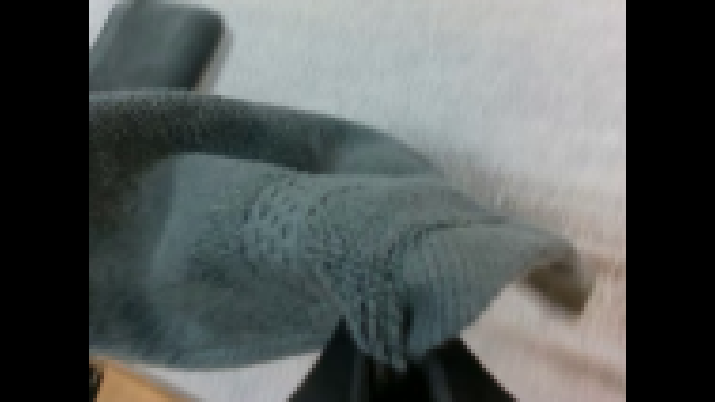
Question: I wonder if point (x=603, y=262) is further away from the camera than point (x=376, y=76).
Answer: No

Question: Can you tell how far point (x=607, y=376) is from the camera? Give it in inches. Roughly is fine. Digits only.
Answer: 13

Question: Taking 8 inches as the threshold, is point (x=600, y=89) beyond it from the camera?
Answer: Yes

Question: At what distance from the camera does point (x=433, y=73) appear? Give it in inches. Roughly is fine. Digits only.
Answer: 17

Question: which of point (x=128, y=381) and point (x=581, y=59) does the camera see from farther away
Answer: point (x=128, y=381)

